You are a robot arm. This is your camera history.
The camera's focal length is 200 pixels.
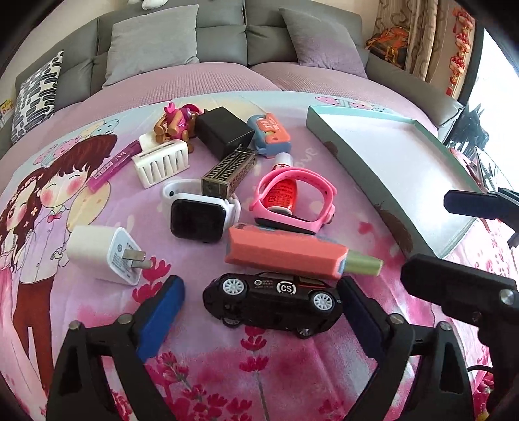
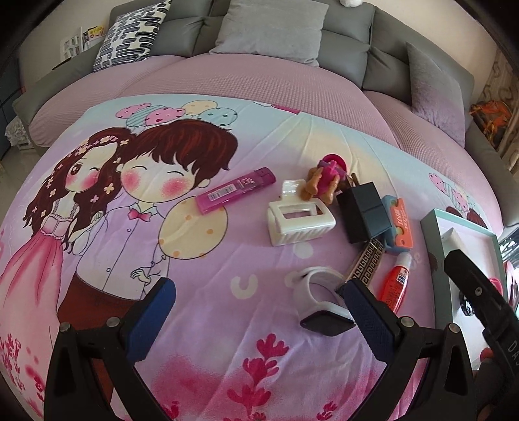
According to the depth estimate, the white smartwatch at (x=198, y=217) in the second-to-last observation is 12cm from the camera.
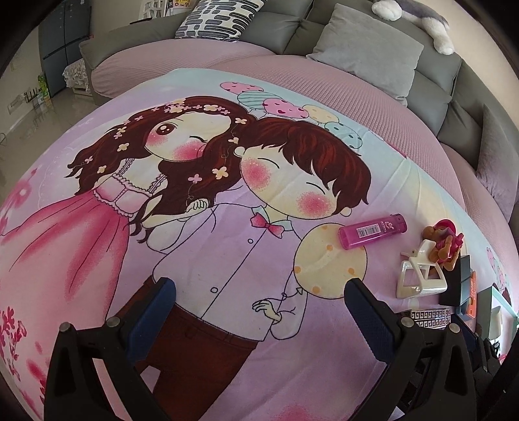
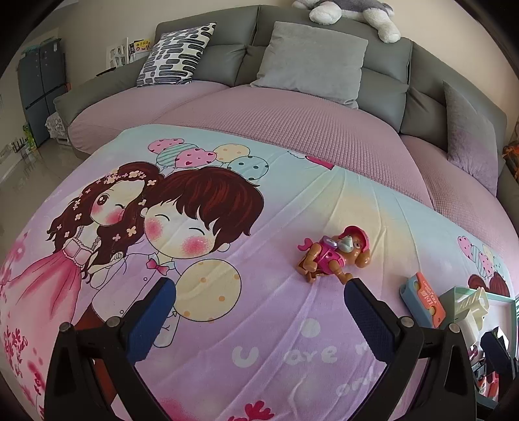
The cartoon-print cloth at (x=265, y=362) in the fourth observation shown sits 13cm from the camera.
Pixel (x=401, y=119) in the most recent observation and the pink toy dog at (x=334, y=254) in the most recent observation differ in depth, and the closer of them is the pink toy dog at (x=334, y=254) in the most recent observation.
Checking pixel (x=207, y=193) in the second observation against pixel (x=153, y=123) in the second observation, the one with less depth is pixel (x=207, y=193) in the second observation.
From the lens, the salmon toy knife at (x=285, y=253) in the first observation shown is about 10cm away.
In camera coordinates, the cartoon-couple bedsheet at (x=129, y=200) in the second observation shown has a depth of 17cm.
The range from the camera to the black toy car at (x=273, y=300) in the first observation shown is 9cm.
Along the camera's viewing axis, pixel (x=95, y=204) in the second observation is 16cm out.
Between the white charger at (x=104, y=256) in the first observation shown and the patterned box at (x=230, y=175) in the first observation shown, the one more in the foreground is the white charger.
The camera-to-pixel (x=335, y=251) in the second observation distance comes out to 18cm.
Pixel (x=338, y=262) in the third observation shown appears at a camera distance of 14cm.
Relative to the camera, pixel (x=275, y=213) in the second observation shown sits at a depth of 16cm.
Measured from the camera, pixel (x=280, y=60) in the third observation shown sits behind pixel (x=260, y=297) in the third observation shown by 31cm.
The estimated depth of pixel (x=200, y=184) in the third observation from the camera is 15cm.
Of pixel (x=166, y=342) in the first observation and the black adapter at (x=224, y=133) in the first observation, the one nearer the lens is pixel (x=166, y=342) in the first observation.
